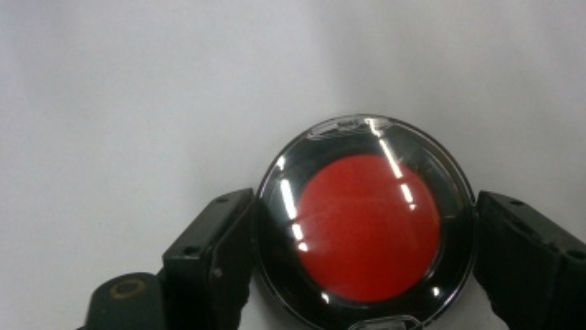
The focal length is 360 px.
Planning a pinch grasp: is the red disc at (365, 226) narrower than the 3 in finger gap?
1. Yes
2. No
1
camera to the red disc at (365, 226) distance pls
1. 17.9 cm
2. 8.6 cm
2
